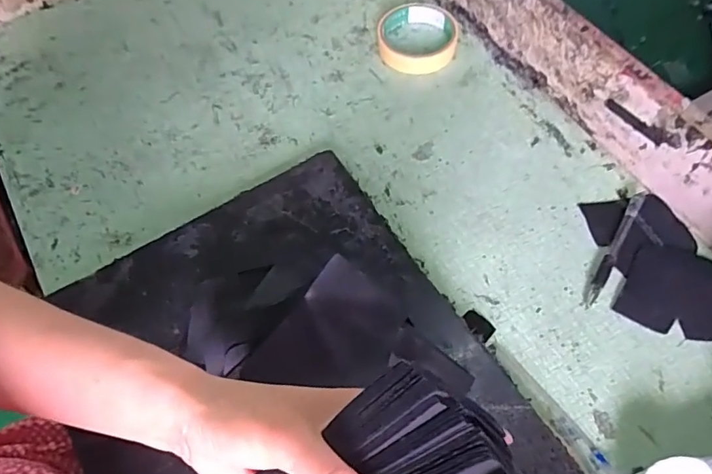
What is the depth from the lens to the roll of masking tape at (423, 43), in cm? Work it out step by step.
Edge pixels: (377, 39), (458, 39)
Physical size across the line of sight ~ 8.9 cm
Apparent size = 458 - 377 = 81 px
Focal length ~ 500 px
Distance = focal length * physical size / apparent size = 500 * 8.9 / 81 = 54.9 cm
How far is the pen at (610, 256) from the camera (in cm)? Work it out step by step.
Edge pixels: (642, 193), (584, 305)
Physical size across the line of sight ~ 11.0 cm
Apparent size = sqrt((642 - 584)**2 + (305 - 193)**2) = 126 px
Distance = focal length * physical size / apparent size = 500 * 11.0 / 126 = 43.7 cm
